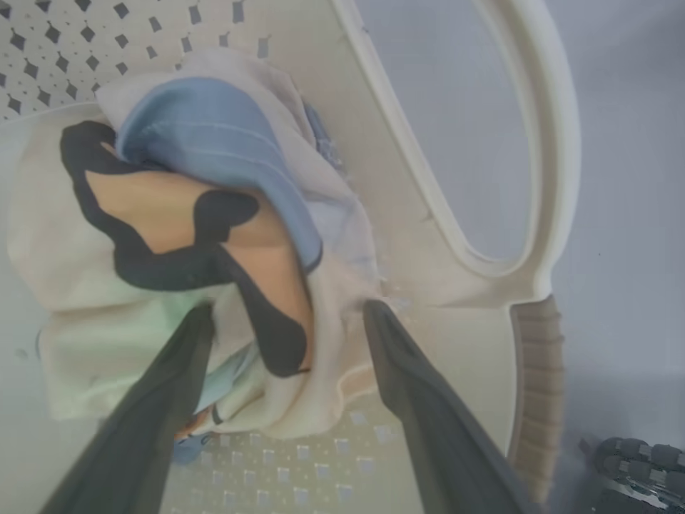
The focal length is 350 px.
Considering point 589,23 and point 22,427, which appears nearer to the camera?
point 22,427

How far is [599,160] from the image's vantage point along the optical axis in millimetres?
363

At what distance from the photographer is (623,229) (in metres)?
0.370

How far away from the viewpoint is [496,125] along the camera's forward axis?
0.967 feet

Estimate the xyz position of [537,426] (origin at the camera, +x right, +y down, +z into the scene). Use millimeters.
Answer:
(63, 55, 121)

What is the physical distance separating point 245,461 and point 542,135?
0.186m

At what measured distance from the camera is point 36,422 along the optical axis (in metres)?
0.138

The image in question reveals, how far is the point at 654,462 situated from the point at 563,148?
1.317 ft

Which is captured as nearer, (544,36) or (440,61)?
(544,36)

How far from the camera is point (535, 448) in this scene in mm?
121

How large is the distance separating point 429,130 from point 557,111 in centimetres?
18.4

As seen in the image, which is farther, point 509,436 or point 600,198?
point 600,198

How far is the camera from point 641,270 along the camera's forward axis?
381 mm

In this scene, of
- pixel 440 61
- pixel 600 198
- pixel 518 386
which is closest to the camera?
pixel 518 386

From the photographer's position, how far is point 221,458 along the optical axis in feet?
0.563

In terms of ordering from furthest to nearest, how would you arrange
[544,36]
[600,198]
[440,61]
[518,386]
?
[600,198], [440,61], [518,386], [544,36]

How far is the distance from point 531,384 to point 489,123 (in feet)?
0.766

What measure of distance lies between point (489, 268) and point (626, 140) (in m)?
0.384

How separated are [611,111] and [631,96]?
47 millimetres

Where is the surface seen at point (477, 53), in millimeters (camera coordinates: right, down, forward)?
(110, -167, 292)

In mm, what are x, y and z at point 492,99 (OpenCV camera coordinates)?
(122, -129, 295)

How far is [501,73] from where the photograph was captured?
0.304 metres

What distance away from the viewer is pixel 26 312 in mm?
138
